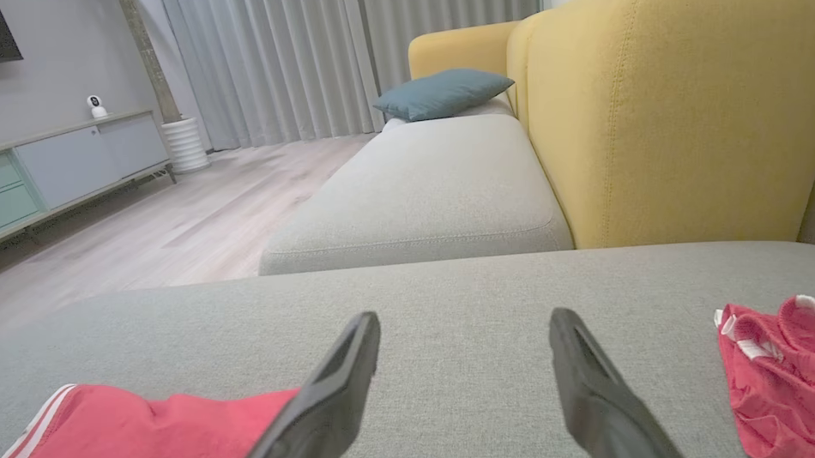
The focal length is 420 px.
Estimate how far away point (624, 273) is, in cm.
44.7
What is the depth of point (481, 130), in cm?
130.4
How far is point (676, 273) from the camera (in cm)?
43.8
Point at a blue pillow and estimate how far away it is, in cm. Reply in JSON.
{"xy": [437, 95], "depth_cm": 167.1}
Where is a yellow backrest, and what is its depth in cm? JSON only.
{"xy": [673, 98], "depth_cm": 51.9}
